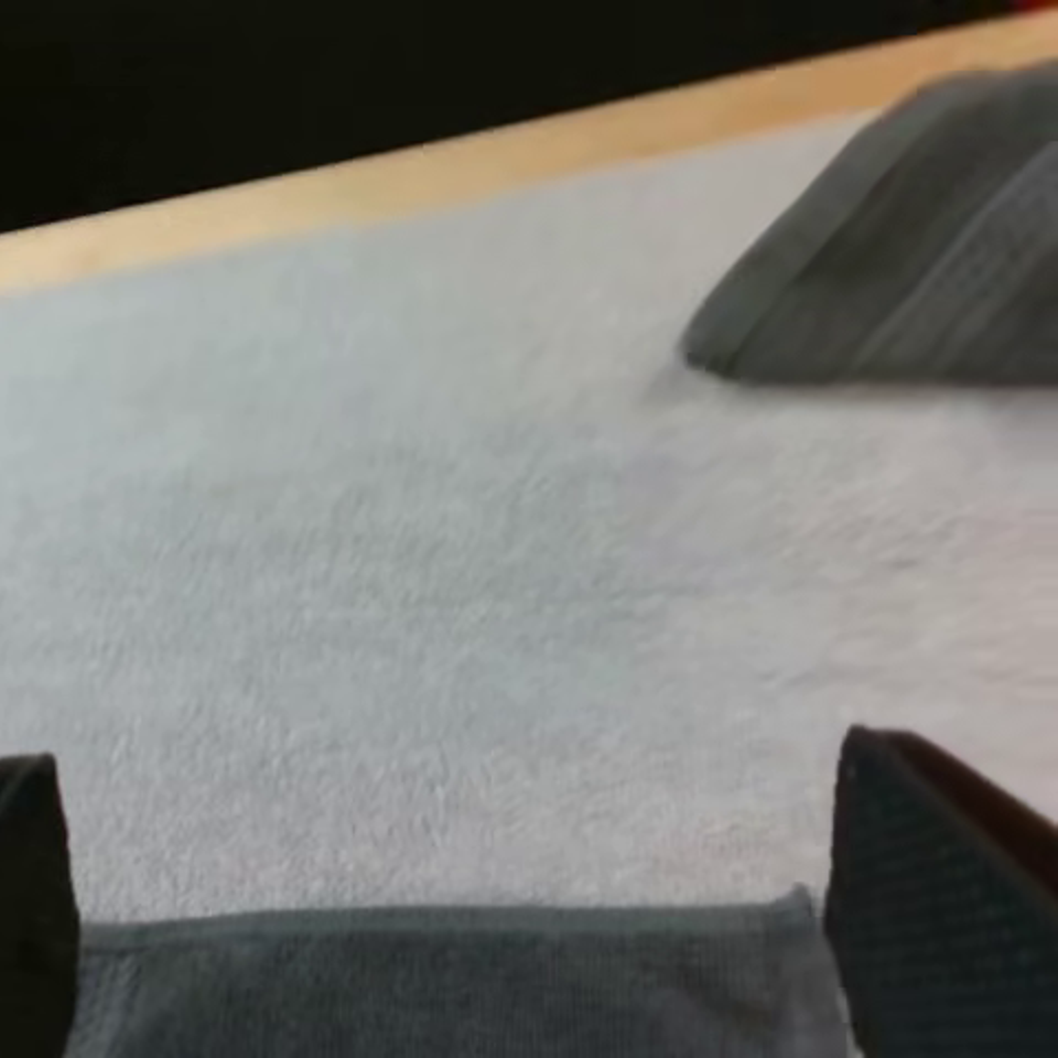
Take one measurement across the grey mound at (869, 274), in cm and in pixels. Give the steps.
Real span: about 7.8 cm
Opposite edges: (869, 124), (869, 382)
Apparent span = 382 - 124 = 258 px
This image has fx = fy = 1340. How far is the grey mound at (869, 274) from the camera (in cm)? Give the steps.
Distance = focal length * real span / apparent span = 1340 * 7.8 / 258 = 40.5 cm
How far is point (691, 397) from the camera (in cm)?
45.5
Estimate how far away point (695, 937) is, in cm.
35.7
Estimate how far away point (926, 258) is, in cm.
40.2
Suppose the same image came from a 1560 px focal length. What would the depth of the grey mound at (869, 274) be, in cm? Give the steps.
Distance = focal length * real span / apparent span = 1560 * 7.8 / 258 = 47.2 cm
